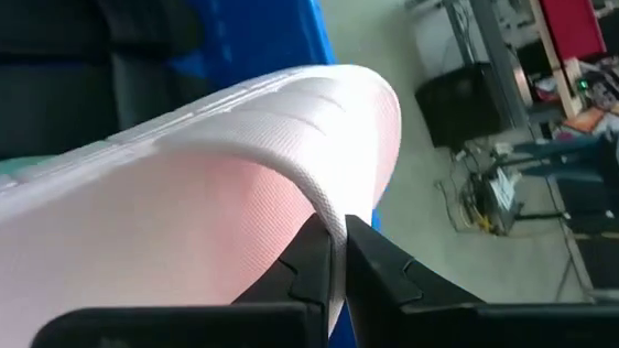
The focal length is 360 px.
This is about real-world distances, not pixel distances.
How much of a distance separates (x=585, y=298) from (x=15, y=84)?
560.2 cm

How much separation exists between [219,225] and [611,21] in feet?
11.035

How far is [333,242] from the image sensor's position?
0.090 m

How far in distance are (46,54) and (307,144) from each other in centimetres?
36.1

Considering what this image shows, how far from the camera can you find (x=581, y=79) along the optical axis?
7.961 ft

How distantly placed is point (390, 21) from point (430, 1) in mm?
806

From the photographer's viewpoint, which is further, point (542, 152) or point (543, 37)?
point (542, 152)

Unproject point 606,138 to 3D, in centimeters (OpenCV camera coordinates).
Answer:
(205.7, -24.7, 247.0)

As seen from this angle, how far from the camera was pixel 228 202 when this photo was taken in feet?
0.450

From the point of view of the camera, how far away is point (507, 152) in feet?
10.684

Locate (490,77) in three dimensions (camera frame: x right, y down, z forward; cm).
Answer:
(122.6, -65.2, 241.4)

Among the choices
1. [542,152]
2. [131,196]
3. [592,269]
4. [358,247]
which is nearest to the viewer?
[358,247]

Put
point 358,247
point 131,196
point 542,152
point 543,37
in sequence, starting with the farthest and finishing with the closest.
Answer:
point 542,152
point 543,37
point 131,196
point 358,247

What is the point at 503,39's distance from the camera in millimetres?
2466

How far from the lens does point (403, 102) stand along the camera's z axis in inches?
100.19

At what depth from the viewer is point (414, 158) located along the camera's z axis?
2.494 m

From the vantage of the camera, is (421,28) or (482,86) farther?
(421,28)

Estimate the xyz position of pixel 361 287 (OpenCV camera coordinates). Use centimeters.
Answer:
(1.2, 2.5, 8.1)

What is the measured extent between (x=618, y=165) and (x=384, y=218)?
169.6 cm

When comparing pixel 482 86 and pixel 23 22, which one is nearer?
pixel 23 22

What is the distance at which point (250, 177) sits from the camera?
135 millimetres

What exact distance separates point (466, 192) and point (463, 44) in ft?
3.927

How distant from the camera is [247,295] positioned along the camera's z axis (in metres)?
0.062
